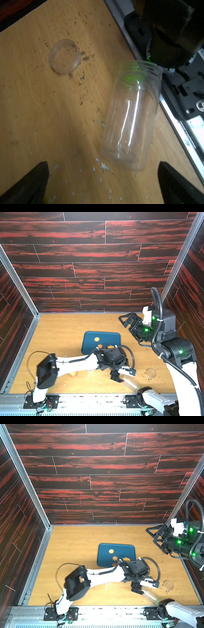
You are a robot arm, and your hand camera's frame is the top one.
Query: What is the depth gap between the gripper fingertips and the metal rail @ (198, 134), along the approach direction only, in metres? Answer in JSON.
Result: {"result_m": 0.066}
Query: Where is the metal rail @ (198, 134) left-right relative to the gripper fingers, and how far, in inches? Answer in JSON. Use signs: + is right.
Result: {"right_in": 5.5}
